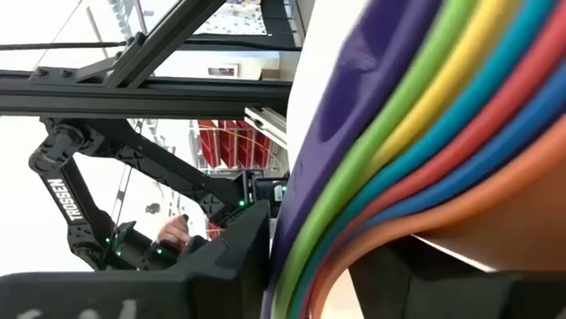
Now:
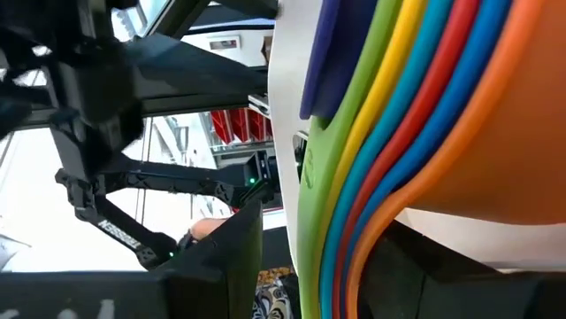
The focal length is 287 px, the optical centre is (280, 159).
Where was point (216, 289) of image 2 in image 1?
on the gripper
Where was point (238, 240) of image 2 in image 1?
on the gripper
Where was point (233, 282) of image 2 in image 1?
on the gripper
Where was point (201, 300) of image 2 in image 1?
on the gripper
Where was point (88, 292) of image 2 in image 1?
on the gripper
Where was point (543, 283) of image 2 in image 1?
on the gripper
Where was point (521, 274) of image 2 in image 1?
on the gripper
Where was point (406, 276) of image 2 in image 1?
on the gripper
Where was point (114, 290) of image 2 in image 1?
on the gripper
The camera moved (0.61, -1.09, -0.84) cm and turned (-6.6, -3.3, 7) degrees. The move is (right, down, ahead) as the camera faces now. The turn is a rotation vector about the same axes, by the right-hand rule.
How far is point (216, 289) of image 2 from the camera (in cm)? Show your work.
In image 1: it moves with the camera, so can't triangulate
Estimated depth ≈ 5.4 cm
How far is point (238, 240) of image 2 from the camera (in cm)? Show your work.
In image 1: it moves with the camera, so can't triangulate
Estimated depth ≈ 7.2 cm
